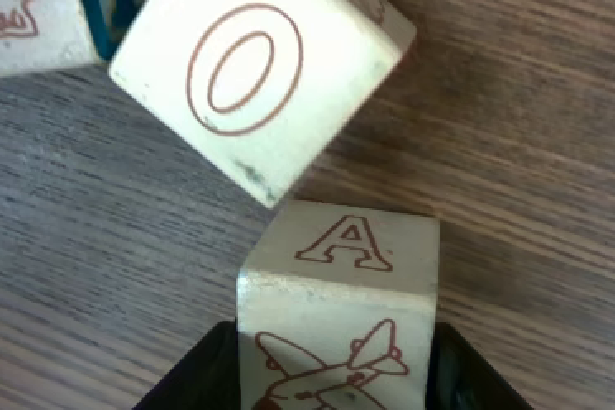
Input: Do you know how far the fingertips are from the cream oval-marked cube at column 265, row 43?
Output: 56 mm
